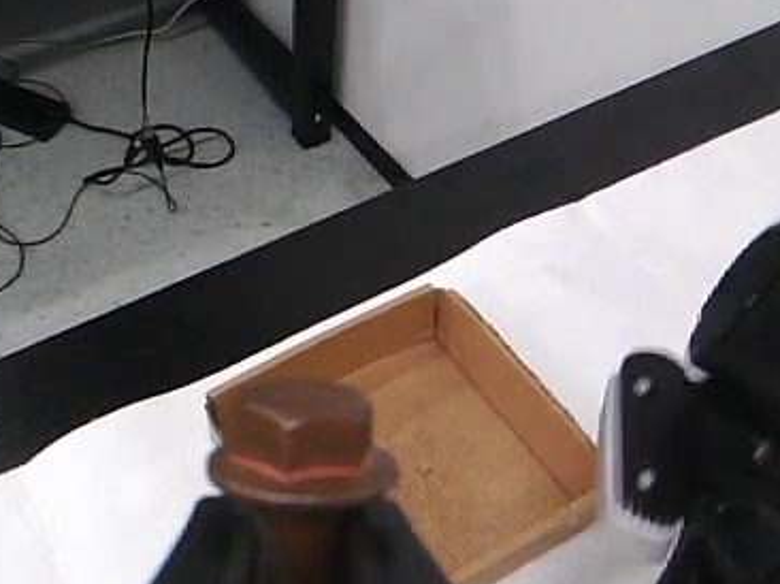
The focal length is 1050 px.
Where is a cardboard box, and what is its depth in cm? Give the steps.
Pixel: (495, 461)
Edges: (318, 338), (520, 566)
Span in the image = √((520 − 318)² + (566 − 338)²) = 305 px
Physical span ≈ 16.1 cm
Distance from the camera = focal length × physical span ÷ span in the image = 1050 × 16.1 ÷ 305 = 55.4 cm
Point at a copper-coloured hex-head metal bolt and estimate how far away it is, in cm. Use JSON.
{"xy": [297, 457], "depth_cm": 10.4}
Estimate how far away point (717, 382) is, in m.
0.357
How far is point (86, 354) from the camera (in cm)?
62.9
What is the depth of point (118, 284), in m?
1.601
